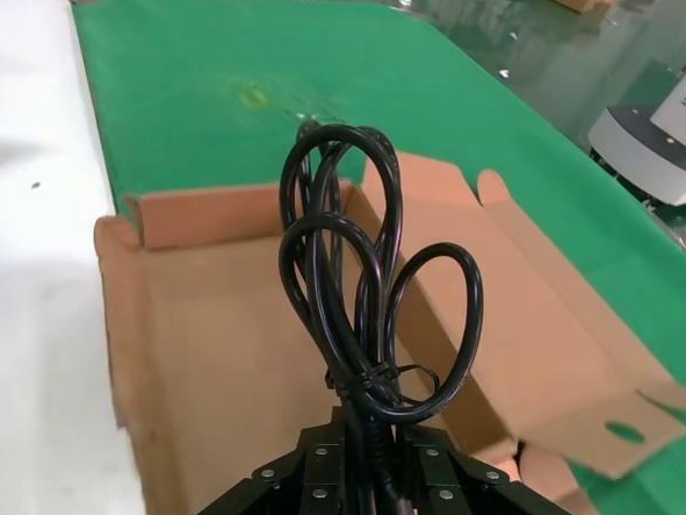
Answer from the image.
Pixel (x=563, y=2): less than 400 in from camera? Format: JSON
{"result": true}
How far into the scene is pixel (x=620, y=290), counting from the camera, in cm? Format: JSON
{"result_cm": 46.4}
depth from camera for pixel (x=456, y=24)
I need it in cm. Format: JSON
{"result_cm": 335.3}
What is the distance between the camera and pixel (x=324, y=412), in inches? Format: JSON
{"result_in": 12.0}
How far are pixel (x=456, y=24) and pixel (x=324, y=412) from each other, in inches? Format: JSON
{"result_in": 143.8}
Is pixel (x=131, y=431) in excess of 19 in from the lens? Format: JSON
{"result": false}
